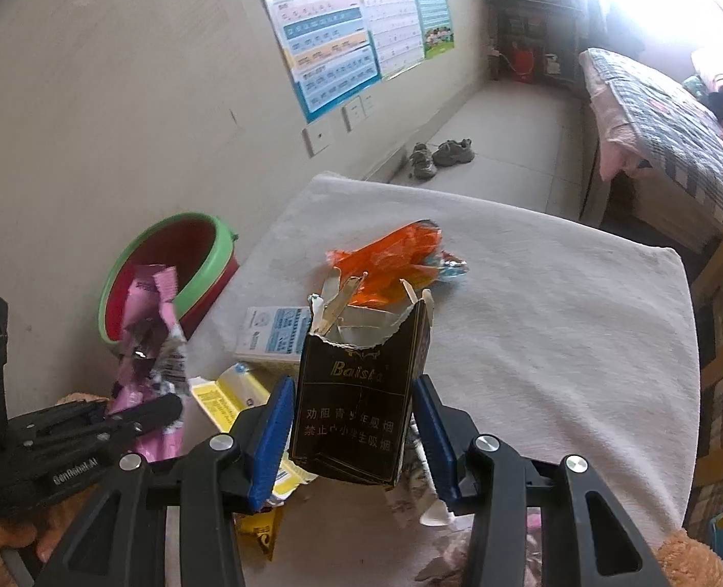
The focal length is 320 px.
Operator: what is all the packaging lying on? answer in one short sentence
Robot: it's lying on a table covered with a pale cloth.
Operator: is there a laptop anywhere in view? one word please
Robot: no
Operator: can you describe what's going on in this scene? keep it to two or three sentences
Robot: a gripper with blue-lined jaws is around a torn dark box with gold lettering, with crumpled wrappers and other small packaging nearby. a second gripper on the left is by a crumpled pink wrapper, next to a green-rimmed red bin. further back there's a pair of shoes on the floor, a bed with checked bedding and some charts on the wall.
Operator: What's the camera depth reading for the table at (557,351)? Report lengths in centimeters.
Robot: around 23 cm
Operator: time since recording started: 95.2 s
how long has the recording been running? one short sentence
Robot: it's been running for 95.2 s.
